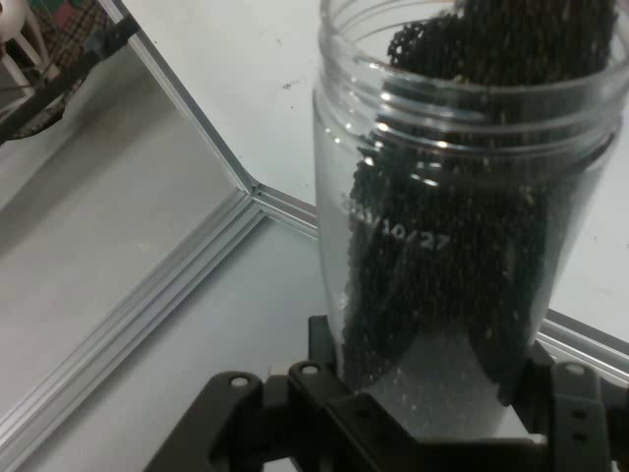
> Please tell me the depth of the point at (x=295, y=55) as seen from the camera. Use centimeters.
51.2
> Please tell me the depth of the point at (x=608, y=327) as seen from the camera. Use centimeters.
48.4
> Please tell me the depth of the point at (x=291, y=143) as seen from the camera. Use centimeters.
67.4
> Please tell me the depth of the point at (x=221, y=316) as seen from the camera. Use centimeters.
102.6
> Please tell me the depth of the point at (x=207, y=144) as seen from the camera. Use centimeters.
109.1
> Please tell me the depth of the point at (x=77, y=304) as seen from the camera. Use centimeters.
127.0
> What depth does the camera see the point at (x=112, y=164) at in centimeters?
168.1
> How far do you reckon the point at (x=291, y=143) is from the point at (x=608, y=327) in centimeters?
37.2
